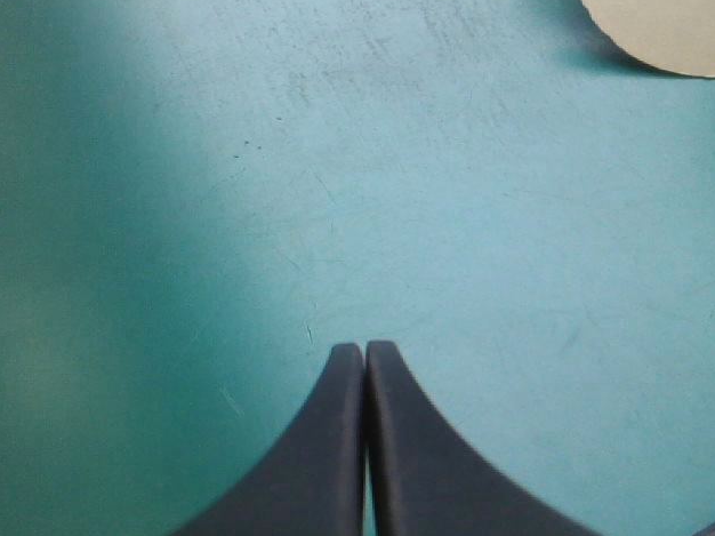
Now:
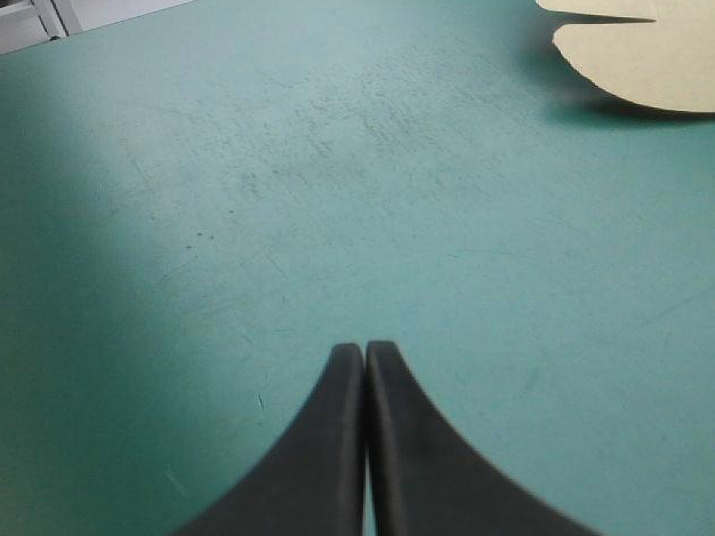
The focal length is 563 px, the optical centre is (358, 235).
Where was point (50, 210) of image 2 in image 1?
[91, 96]
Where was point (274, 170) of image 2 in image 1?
[324, 71]
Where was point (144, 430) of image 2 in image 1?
[200, 348]
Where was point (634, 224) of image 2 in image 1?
[704, 177]
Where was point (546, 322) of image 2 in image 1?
[595, 280]
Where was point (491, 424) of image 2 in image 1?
[528, 379]
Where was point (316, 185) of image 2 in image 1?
[369, 95]
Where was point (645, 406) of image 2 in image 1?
[679, 377]
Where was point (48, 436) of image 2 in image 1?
[111, 344]
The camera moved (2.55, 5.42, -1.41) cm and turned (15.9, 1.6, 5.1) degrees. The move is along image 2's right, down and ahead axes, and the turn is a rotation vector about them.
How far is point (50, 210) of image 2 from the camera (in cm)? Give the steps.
In image 1: (91, 96)
Lens distortion: small
Corrected for the turn = (91, 96) rotated by (-15.9, -1.6, -5.1) degrees = (74, 279)
Disparity in y = 279 - 210 = 69 px
Pixels from centre = 279 - 235 = 44 px
Depth = (focal length · move down - pixels from centre · move ahead) / disparity = (563 · 5.42 - 44 · (-1.41)) / 69 = (3051.46 - (-62.04)) / 69 = 3113.5 / 69 = 45.1 cm
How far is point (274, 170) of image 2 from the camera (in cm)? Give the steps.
In image 1: (324, 71)
Lens distortion: small
Corrected for the turn = (324, 71) rotated by (-15.9, -1.6, -5.1) degrees = (303, 235)
Disparity in y = 235 - 170 = 65 px
Pixels from centre = 235 - 235 = 0 px
Depth = (focal length · move down - pixels from centre · move ahead) / disparity = (563 · 5.42 - 0 · (-1.41)) / 65 = (3051.46 - 0) / 65 = 3051.46 / 65 = 46.9 cm
